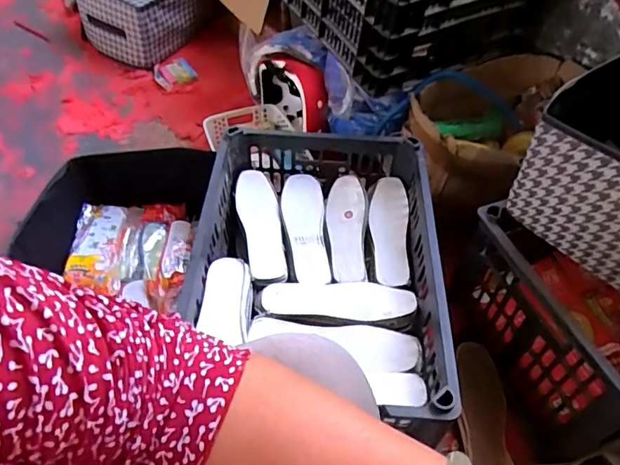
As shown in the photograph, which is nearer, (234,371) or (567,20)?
(234,371)

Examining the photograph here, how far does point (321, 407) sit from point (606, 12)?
0.987 m

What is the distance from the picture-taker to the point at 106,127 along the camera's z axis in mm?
1327

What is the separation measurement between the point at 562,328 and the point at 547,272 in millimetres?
274

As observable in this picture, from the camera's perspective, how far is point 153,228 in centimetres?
104.2

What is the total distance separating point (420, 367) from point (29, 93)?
1.450 metres

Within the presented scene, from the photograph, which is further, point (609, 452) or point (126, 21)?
point (126, 21)

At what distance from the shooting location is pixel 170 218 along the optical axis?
1065 millimetres

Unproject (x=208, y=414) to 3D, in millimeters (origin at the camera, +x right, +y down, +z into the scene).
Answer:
(-59, 106, 293)

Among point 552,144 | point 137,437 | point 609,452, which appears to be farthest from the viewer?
point 609,452

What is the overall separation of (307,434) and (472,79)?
0.906 meters

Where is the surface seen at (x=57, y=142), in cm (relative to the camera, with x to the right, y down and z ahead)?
(-66.9, -23.7, 132.6)

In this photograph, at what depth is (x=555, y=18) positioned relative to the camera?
1045mm

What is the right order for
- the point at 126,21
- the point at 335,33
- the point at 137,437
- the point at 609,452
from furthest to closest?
the point at 126,21, the point at 335,33, the point at 609,452, the point at 137,437

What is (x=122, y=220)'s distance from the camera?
1.030m

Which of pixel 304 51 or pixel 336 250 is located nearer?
pixel 336 250

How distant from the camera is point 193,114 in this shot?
1.398 meters

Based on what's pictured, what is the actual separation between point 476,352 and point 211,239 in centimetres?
49.0

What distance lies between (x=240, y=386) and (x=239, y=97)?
46.28 inches

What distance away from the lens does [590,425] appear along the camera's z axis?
72.9cm

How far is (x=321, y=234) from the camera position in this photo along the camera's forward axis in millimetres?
847

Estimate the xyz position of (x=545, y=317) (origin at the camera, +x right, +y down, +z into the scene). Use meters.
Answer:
(0.331, 0.120, 0.708)

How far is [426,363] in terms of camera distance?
2.239ft
